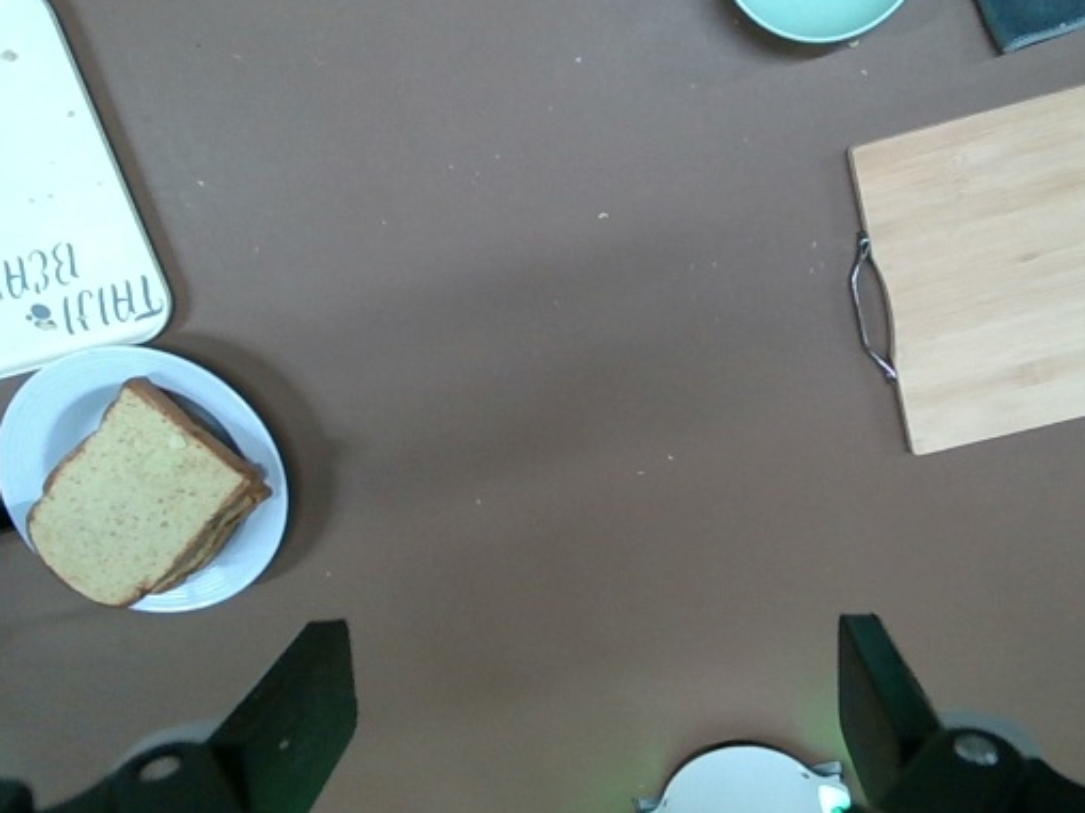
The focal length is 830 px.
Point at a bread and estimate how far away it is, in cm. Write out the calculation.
Location: (150, 496)
Endpoints: (73, 588), (204, 429)
Size in pixels = √((204 - 73)² + (588 - 429)²) = 206 px
True size ≈ 14.7 cm
Distance = focal length · true size / size in pixels = 830 · 14.7 / 206 = 59.2 cm
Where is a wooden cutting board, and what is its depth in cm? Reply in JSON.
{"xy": [1054, 263], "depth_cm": 58.5}
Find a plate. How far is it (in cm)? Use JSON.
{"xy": [60, 402], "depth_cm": 61.8}
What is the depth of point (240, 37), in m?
0.57
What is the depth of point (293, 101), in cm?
58.4
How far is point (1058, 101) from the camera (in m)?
0.56
